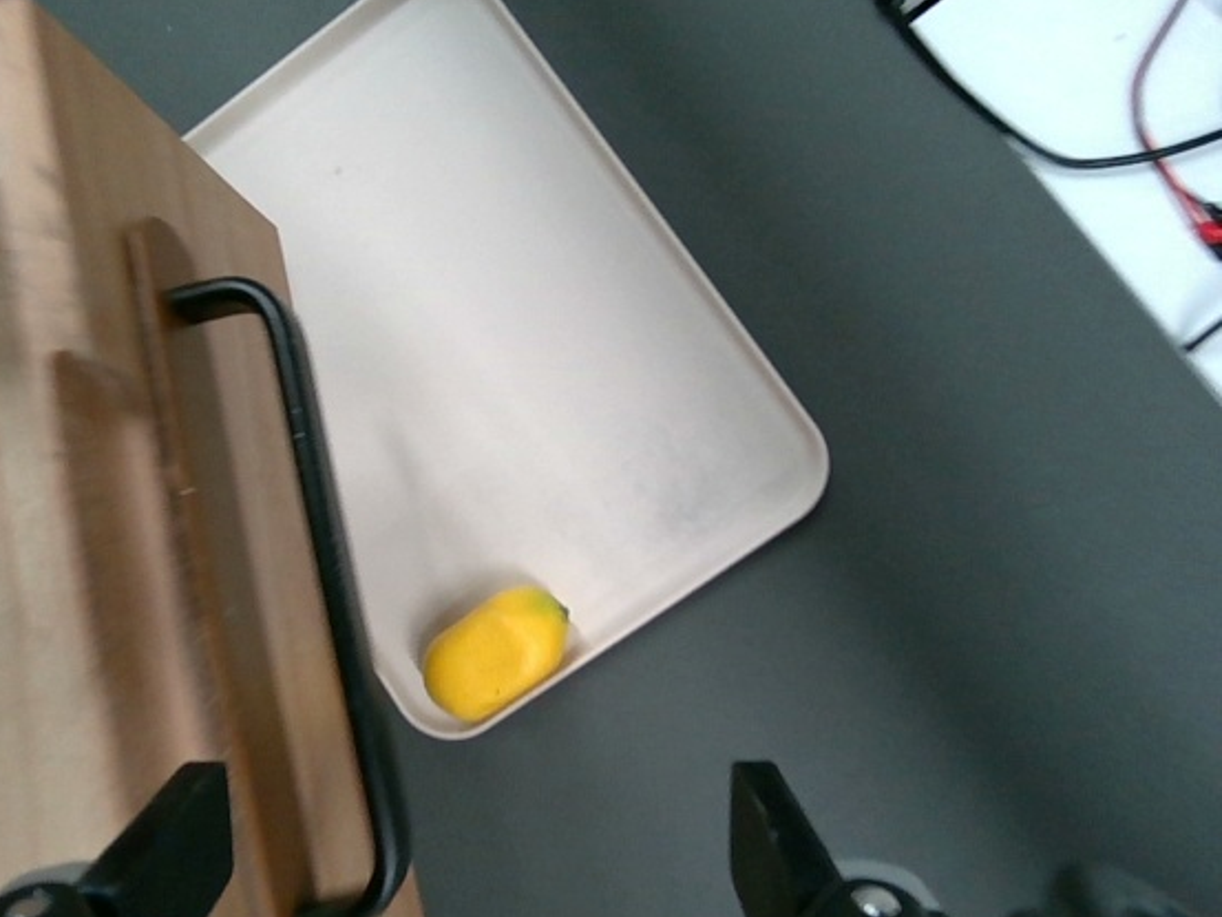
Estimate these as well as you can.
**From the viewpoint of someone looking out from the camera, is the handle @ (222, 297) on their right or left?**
Left.

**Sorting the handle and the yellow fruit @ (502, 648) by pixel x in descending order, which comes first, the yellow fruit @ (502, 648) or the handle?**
The yellow fruit.

